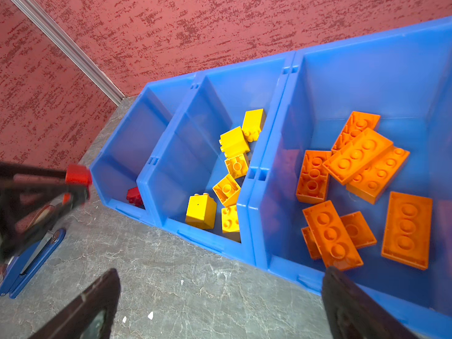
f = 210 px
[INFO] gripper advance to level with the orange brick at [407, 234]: 8 cm
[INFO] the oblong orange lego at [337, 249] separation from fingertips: 17 cm
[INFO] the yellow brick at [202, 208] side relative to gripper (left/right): Left
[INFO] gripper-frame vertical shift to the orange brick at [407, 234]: Down 6 cm
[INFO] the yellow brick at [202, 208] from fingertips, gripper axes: Left 2 cm; down 10 cm; forward 18 cm
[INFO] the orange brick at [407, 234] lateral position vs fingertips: Right 18 cm
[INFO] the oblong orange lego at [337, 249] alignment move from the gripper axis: Right 12 cm; down 8 cm
